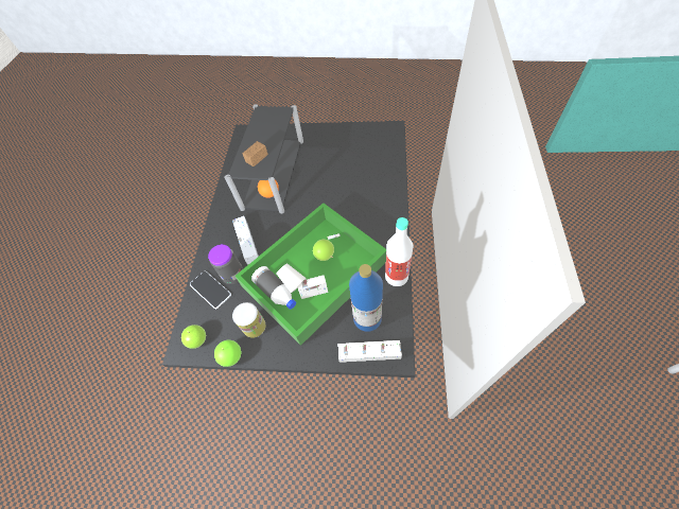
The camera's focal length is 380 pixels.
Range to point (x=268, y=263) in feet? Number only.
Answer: 4.2
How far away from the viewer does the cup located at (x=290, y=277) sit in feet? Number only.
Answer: 3.8
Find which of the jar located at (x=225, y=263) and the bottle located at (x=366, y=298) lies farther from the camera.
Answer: jar
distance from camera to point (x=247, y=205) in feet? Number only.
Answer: 4.8
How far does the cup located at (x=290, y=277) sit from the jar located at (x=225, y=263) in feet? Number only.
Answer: 0.7
